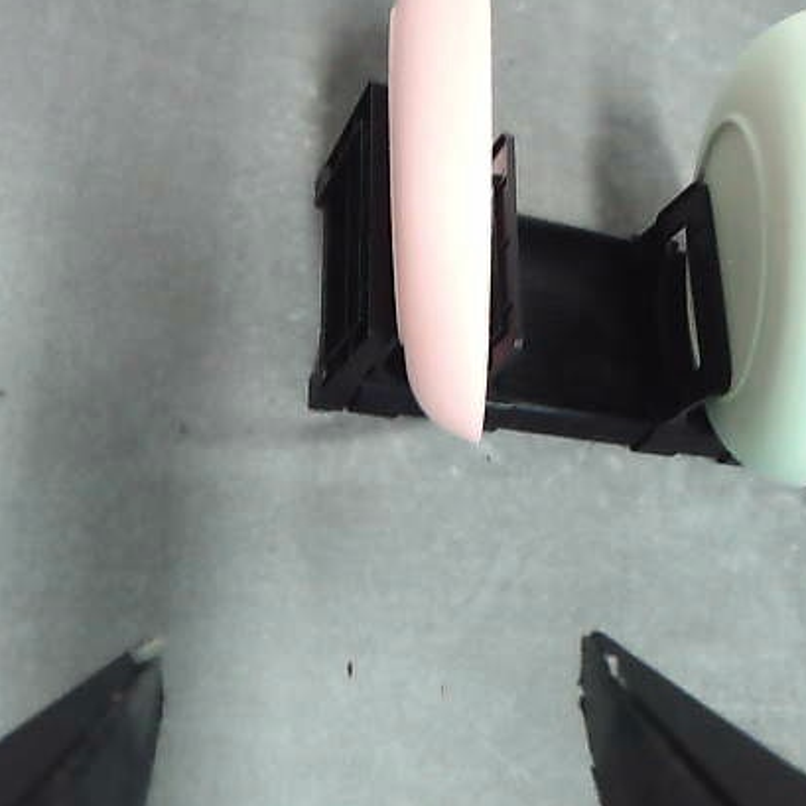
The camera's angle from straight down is 30 degrees.
